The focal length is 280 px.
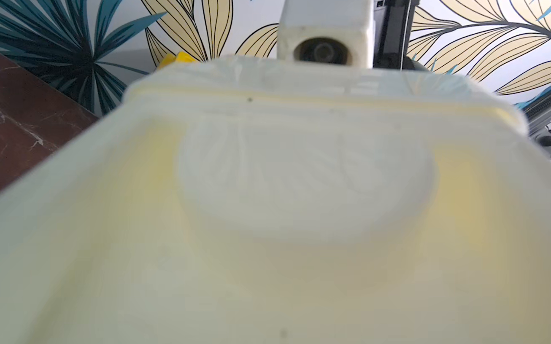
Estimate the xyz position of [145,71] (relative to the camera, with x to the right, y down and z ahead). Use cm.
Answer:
(-24.6, -17.7, 52.6)

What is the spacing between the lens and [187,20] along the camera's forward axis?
48.2 centimetres

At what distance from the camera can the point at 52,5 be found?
45.0 cm

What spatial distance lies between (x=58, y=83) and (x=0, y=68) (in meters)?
0.111

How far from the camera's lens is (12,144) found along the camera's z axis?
0.361m

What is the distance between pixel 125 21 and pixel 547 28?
77.3cm

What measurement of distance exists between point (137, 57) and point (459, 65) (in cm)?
62.4

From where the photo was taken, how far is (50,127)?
0.418 metres

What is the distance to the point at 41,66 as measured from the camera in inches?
19.75

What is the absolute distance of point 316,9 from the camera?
3.53 inches

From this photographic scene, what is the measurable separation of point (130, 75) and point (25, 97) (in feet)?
0.549

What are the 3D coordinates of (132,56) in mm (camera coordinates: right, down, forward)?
(-263, -198, 508)

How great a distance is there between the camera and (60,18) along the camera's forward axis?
1.515 feet

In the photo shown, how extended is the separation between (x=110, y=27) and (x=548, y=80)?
2.858 ft

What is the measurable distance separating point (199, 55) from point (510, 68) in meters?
0.622

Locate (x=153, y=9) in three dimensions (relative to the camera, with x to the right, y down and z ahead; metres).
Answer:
(-0.205, -0.255, 0.468)

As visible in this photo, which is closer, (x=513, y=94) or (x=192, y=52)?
(x=192, y=52)

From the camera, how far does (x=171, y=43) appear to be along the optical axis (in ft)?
1.643

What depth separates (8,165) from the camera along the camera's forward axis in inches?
13.52
